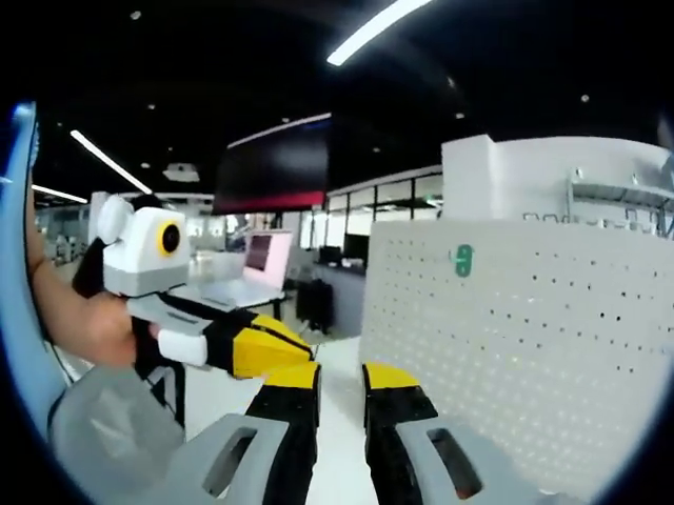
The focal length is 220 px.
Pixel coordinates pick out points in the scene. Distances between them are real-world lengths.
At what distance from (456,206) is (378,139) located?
155.1 cm

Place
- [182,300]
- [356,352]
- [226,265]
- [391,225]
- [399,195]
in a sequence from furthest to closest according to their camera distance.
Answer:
[399,195]
[226,265]
[356,352]
[391,225]
[182,300]

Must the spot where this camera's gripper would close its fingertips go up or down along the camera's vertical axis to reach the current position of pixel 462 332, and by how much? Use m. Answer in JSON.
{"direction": "down", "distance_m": 0.046}

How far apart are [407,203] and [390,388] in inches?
171.31

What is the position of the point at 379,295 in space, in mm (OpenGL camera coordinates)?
(74, -67, -423)

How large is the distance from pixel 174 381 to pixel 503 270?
987 millimetres

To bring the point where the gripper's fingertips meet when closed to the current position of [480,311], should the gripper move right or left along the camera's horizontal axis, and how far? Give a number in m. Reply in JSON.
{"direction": "right", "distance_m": 0.171}

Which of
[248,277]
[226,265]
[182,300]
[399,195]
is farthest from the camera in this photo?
[399,195]

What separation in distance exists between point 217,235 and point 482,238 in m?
5.530

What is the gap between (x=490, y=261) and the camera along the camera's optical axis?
23.7 cm

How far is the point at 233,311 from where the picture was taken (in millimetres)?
156

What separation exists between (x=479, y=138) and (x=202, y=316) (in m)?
3.097

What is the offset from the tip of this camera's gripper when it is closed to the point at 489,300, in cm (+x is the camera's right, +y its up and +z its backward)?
(17.7, 0.4, -10.8)

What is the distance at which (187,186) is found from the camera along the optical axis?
4.367 m

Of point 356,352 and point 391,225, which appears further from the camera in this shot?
point 356,352

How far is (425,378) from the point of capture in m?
0.312

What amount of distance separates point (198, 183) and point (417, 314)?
5.965 m

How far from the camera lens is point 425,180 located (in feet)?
12.136

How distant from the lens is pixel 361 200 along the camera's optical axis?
5.036m

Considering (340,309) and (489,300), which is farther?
(340,309)

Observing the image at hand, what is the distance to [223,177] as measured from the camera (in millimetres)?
840

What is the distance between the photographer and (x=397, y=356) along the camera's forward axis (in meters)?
0.373

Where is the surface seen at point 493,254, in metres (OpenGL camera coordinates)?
(0.191, 0.008, -0.233)

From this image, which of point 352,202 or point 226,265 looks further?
point 352,202

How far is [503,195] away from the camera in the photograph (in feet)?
6.895

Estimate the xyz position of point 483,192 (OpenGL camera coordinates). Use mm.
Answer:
(1672, 803, -2137)

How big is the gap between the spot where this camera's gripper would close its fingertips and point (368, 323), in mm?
336
